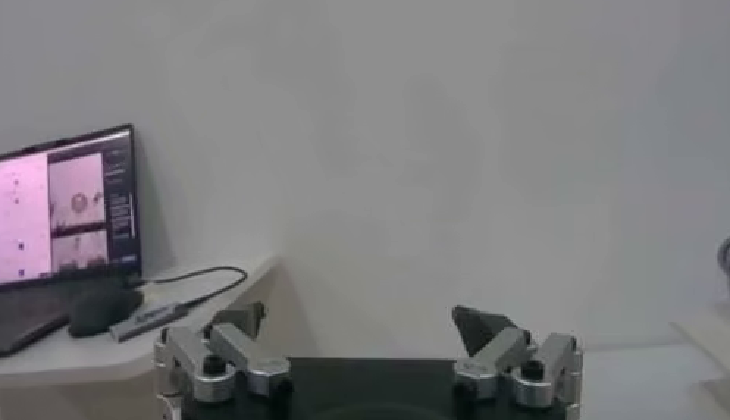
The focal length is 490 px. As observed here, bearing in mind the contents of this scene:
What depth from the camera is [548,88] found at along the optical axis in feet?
2.238

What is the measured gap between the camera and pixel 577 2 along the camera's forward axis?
663mm

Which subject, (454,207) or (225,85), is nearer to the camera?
(454,207)

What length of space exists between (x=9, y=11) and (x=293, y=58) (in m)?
0.599

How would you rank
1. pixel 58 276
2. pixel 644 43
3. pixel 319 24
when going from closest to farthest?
pixel 644 43
pixel 319 24
pixel 58 276

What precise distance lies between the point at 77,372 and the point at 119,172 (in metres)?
0.453

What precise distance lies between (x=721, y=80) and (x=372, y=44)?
46.3 centimetres

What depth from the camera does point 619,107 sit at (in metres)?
0.665

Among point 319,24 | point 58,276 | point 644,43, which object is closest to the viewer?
point 644,43

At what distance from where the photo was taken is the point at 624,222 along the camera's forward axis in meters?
0.678

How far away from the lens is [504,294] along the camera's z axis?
72.2 centimetres

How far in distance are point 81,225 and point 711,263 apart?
97.2 centimetres

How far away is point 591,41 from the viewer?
2.178 feet

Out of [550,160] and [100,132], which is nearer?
[550,160]

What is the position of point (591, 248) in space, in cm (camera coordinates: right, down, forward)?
(31.4, 5.4, 69.1)

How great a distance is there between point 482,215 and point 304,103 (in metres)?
0.324

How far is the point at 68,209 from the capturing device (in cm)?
83.8

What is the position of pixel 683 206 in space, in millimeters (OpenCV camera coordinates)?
(421, -5, 660)

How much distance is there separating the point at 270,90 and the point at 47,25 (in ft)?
1.567

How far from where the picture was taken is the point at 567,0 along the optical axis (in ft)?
2.183

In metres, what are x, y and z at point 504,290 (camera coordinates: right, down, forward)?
(0.203, 0.117, 0.722)

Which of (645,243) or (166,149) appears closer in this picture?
(645,243)

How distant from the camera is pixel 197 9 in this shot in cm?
79.4
